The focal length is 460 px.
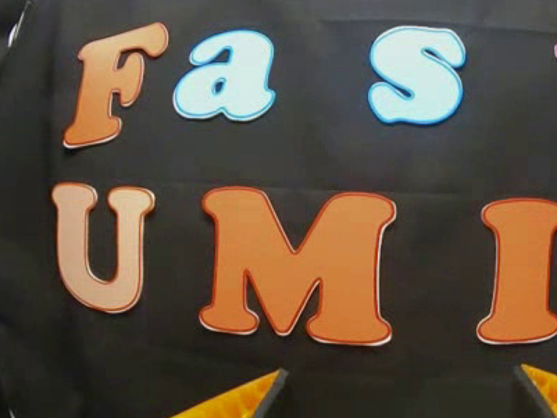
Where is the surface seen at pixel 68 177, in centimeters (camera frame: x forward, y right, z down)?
(94.4, -49.1, -7.0)

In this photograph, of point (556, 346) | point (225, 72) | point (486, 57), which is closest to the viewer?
point (556, 346)

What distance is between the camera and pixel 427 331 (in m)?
0.733

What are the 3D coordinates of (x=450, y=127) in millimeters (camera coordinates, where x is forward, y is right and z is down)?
(765, 316, -173)

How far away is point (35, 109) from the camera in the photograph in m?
0.977

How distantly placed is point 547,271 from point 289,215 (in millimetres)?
491

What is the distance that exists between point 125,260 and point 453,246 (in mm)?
645

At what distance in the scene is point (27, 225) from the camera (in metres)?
0.959

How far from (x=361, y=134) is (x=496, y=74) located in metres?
0.306

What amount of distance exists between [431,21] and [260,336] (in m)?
0.790

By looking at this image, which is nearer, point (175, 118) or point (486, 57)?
point (486, 57)

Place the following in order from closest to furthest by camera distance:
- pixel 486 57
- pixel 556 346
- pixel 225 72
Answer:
pixel 556 346, pixel 486 57, pixel 225 72

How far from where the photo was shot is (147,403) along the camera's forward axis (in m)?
0.858

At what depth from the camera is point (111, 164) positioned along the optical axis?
0.916 metres

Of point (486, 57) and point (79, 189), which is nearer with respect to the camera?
point (486, 57)

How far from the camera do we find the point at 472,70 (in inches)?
30.24

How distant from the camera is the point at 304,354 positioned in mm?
784

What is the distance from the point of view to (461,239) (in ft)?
2.409

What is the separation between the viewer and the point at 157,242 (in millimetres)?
870

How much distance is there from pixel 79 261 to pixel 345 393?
627mm

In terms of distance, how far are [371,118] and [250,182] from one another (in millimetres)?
265

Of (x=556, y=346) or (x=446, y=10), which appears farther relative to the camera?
(x=446, y=10)

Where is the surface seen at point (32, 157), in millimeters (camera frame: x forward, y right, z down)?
(965, -616, -122)
